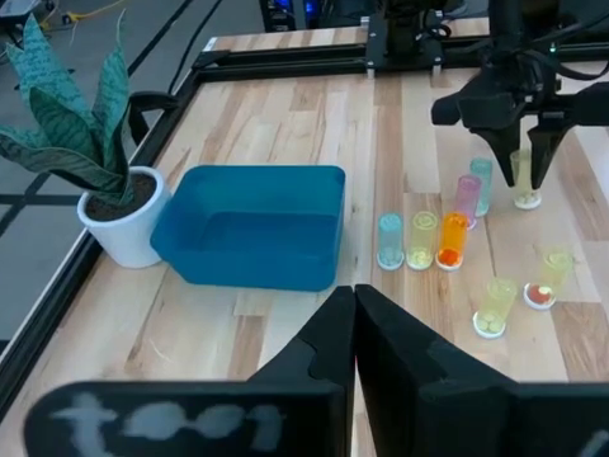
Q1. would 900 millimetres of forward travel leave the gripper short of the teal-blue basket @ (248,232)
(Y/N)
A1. N

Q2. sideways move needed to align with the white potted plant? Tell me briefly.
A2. About 215 millimetres left.

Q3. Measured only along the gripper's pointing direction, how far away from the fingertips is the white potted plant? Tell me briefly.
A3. About 336 millimetres, forward only.

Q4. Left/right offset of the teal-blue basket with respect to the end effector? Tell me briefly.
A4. From here, 95 millimetres left.

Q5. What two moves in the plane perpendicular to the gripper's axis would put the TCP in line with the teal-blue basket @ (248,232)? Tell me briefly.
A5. Shift 95 millimetres left and 109 millimetres down.

